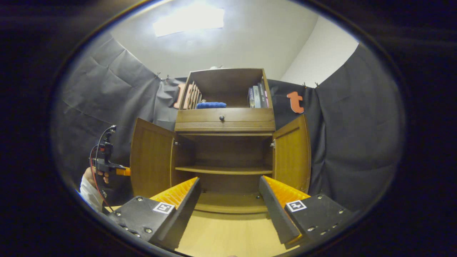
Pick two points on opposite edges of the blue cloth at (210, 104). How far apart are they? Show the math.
Real size ≈ 17.5 cm
Endpoints: (196, 105), (226, 104)
Size in pixels = √((226 - 196)² + (105 - 104)²) = 30 px
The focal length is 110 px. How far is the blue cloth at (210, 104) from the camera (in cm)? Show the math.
Distance = focal length × real size / size in pixels = 110 × 17.5 / 30 = 64.2 cm
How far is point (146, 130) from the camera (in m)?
0.399
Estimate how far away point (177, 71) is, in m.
1.953
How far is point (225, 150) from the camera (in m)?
0.888
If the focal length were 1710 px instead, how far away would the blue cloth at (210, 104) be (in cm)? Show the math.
Distance = focal length × real size / size in pixels = 1710 × 17.5 / 30 = 997.5 cm
